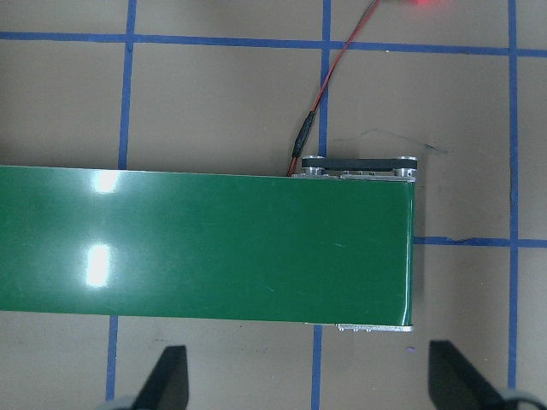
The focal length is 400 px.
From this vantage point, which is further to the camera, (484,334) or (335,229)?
(484,334)

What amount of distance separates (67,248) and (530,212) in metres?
0.535

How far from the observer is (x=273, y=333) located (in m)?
0.473

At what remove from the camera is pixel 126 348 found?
0.468 meters

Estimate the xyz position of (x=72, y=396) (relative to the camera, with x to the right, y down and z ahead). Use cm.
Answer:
(-24.2, 22.8, 46.5)

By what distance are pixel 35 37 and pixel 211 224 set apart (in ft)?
1.064

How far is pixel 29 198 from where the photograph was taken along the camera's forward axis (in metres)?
0.411

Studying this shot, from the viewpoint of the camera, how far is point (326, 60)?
0.485 m

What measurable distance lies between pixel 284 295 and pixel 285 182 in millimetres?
118

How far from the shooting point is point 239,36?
0.483m

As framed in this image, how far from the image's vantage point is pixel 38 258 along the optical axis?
409 millimetres

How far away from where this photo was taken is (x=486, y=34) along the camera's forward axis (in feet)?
1.607

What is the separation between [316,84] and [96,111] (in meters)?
0.269

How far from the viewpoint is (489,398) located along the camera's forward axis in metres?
0.109

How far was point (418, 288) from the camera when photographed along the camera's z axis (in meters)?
0.479

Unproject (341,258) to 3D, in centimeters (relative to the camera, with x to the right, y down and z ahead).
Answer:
(6.7, 5.7, 41.4)

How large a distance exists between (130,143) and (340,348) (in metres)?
0.354

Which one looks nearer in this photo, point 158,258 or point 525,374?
point 158,258

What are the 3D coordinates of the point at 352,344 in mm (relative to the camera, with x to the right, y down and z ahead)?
(91, 169, 475)

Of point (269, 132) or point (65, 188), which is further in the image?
point (269, 132)

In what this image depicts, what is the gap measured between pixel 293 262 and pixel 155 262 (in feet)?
0.474
